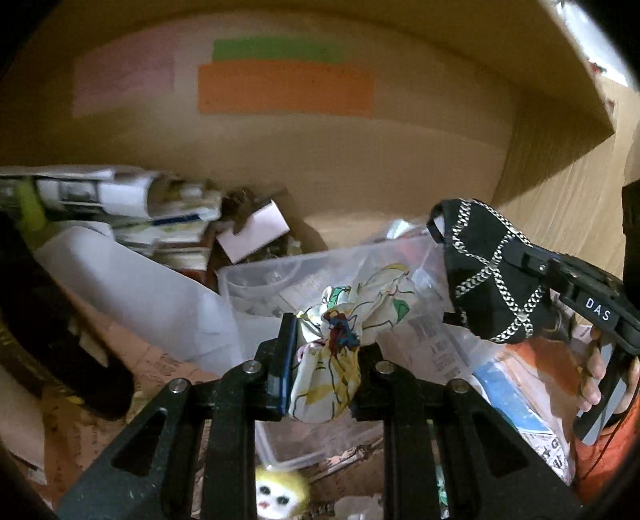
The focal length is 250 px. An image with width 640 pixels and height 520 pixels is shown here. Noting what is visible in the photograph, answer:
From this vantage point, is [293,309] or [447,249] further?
[293,309]

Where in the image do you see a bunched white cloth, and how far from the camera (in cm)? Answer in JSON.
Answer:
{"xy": [340, 344], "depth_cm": 9.4}

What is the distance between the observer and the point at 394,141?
11.64 inches

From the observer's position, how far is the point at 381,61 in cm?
22.0

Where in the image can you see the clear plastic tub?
(256, 280)

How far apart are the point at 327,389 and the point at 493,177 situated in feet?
1.624

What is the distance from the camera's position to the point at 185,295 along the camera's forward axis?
0.189 metres

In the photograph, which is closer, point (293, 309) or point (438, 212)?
point (438, 212)

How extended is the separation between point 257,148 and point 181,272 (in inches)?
6.37

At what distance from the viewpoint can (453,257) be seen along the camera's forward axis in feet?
0.532

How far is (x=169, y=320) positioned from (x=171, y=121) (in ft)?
0.686

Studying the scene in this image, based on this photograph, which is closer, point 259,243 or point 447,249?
point 447,249

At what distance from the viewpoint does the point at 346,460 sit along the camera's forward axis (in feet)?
0.482

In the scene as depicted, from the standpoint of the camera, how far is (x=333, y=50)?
202 mm

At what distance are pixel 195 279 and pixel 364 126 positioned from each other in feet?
0.857

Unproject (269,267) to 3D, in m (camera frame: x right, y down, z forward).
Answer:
(-0.045, 0.008, 0.217)

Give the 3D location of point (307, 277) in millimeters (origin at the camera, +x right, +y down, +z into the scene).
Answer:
(-13, 20, 271)

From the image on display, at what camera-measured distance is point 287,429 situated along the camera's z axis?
0.167 meters

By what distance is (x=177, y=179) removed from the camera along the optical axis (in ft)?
0.769
